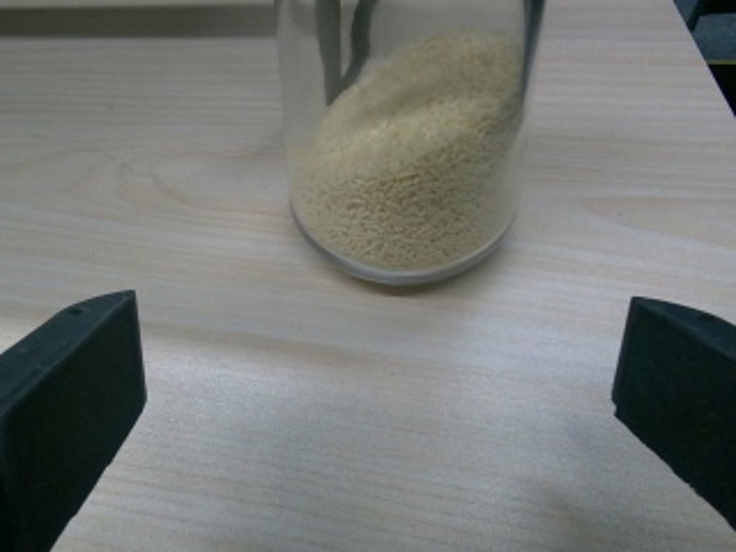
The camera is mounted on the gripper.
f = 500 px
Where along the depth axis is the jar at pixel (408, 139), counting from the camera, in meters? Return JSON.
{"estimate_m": 0.171}
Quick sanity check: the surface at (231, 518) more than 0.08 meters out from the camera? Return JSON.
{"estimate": true}
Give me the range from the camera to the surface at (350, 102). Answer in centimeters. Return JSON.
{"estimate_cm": 16.9}
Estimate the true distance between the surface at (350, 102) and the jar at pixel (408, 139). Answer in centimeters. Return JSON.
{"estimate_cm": 2.3}
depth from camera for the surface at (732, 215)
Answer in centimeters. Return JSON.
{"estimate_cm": 23.9}
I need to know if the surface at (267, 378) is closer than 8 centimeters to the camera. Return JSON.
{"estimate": false}
